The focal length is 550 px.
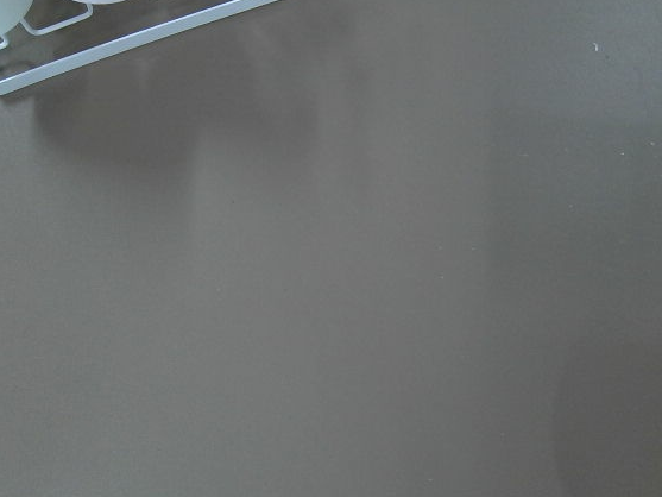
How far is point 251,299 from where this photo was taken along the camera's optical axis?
1.234 feet

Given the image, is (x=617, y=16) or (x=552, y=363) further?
(x=617, y=16)

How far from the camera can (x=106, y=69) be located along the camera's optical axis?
0.396 meters

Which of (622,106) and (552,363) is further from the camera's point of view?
(622,106)

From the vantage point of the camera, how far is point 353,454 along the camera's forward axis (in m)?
0.363

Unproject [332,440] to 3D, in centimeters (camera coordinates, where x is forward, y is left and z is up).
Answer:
(36.4, -0.1, -12.7)

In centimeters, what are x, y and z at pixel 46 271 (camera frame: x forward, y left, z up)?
(37.2, 19.0, -1.6)

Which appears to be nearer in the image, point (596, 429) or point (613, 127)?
point (596, 429)

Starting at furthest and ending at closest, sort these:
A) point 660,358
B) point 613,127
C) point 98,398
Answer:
point 613,127 → point 660,358 → point 98,398

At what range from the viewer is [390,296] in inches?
15.01

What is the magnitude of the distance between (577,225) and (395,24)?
0.652 ft

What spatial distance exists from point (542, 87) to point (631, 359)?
0.208 meters

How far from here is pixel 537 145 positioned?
0.405m

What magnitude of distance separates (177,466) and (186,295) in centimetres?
11.1

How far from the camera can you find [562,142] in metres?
0.407

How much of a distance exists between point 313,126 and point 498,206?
0.145 metres

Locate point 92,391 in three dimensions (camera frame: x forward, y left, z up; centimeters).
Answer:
(36.1, 15.6, -9.4)

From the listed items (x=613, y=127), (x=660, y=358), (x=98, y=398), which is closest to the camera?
(x=98, y=398)

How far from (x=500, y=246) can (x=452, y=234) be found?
0.118ft

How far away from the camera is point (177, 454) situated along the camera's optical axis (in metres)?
0.357

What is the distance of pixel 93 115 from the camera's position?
391mm

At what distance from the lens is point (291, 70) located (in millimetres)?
404

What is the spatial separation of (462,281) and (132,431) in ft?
0.797
